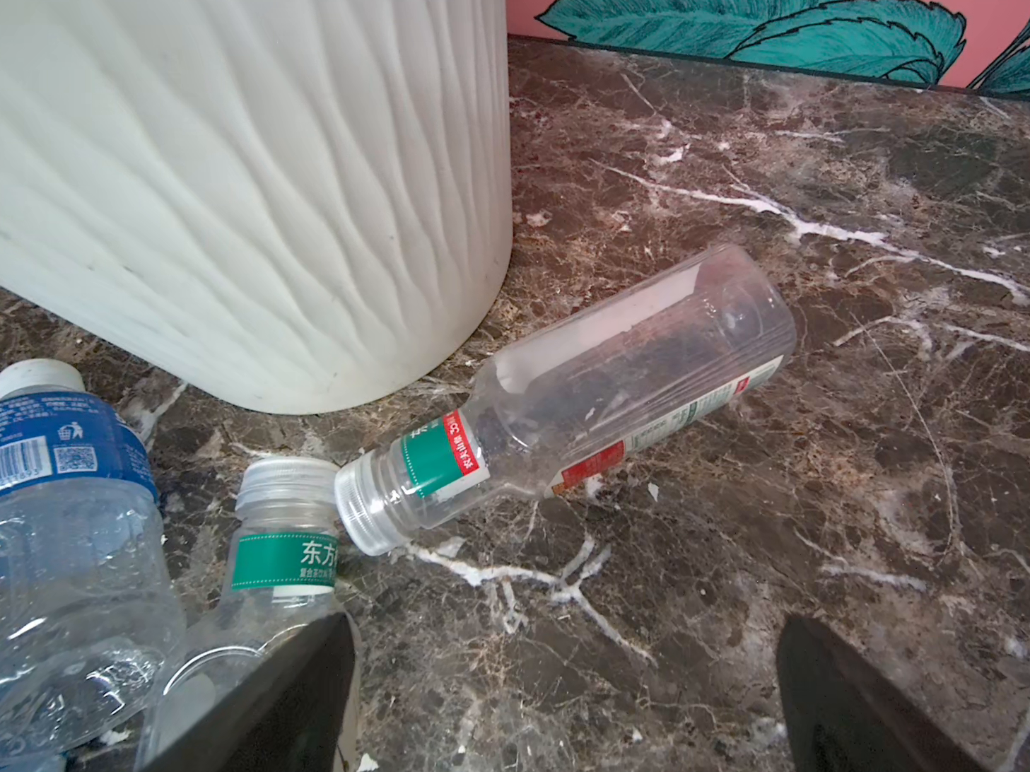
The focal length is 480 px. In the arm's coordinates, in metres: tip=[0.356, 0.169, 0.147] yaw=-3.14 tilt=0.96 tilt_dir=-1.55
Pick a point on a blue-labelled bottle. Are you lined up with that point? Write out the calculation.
Blue-labelled bottle: at (55, 610)
Going straight down, the gripper lands at: (564, 645)
Gap right in the picture ≈ -0.164 m
Gap up in the picture ≈ 0.010 m
Picture right, in the arm's axes = (cos(yaw), sin(yaw)) = (cos(-3.14), sin(-3.14)) = (-1.000, -0.002)
Picture up, in the arm's axes = (-sin(yaw), cos(yaw)) = (0.002, -1.000)
Move = gap right * picture right + gap up * picture up = -0.164 * (-1.000, -0.002) + 0.010 * (0.002, -1.000) = (0.164, -0.010) m
Target = tip + move = (0.356, 0.169) + (0.164, -0.010) = (0.520, 0.159) m
Distance to move = sqrt(0.164^2 + (-0.010)^2) = 0.164 m
Lined up (within 0.02 m)? 0.164 >= 0.02, so no
